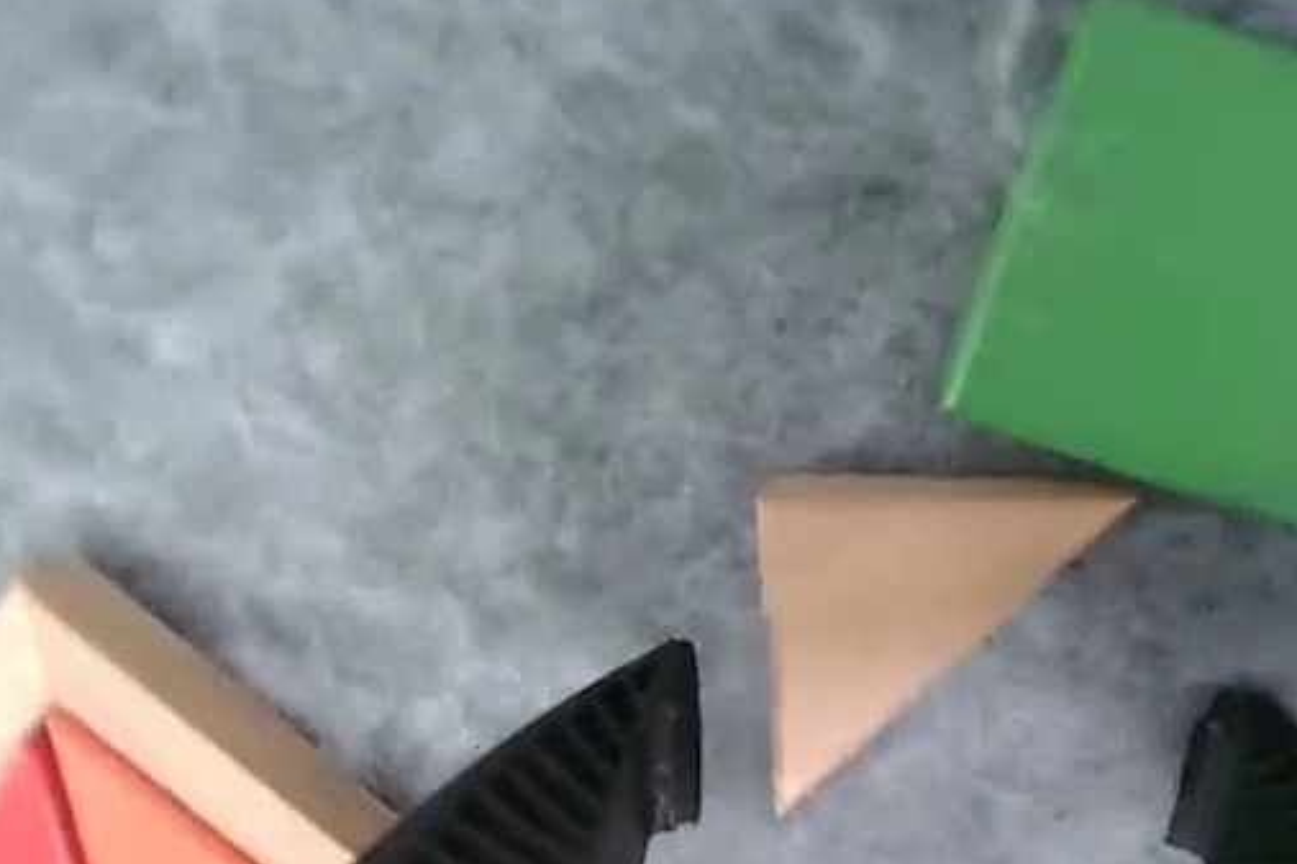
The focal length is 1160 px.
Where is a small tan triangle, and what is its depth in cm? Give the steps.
Position in the image: (888, 573)
Edges: (799, 478), (959, 659)
Size in the image = sqrt((959 - 799)^2 + (659 - 478)^2) = 242 px
Real size ≈ 2.3 cm
Depth = focal length * real size / size in the image = 1160 * 2.3 / 242 = 11.0 cm
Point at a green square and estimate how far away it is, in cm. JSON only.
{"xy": [1241, 221], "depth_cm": 9.4}
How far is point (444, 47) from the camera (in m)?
0.107
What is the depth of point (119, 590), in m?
0.131
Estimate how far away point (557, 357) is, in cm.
11.6
